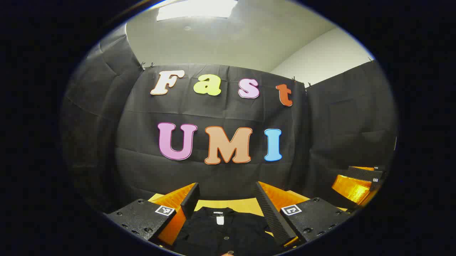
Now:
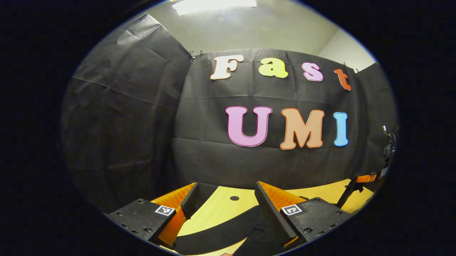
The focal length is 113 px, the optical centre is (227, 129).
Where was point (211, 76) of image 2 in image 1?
[151, 92]
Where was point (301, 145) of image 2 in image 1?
[226, 161]
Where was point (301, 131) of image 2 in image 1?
[226, 147]
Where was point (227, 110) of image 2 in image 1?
[159, 125]
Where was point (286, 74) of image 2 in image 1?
[219, 91]
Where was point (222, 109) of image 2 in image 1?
[155, 124]
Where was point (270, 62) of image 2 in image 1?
[207, 79]
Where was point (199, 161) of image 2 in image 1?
[137, 172]
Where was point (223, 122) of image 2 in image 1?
[155, 136]
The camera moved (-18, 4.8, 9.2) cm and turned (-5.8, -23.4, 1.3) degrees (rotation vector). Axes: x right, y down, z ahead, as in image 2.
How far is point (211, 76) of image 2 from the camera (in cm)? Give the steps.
Same point in image 1: (151, 92)
Lens distortion: too large to triangulate
Estimated depth: about 83.8 cm
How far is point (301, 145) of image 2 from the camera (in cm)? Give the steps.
Same point in image 1: (226, 161)
Lens distortion: too large to triangulate
Estimated depth: about 61.3 cm
